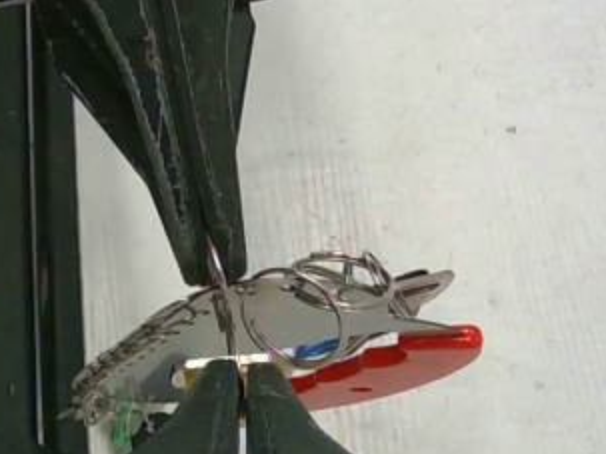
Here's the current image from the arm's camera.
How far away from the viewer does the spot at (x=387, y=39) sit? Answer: The depth is 16.9 inches.
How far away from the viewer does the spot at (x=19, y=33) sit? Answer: The depth is 16.4 inches.
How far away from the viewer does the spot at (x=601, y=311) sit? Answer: The depth is 15.0 inches.
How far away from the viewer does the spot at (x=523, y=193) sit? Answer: The depth is 15.8 inches.
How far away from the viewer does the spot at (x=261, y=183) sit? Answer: The depth is 15.4 inches.
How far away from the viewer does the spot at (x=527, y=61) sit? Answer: The depth is 16.9 inches.
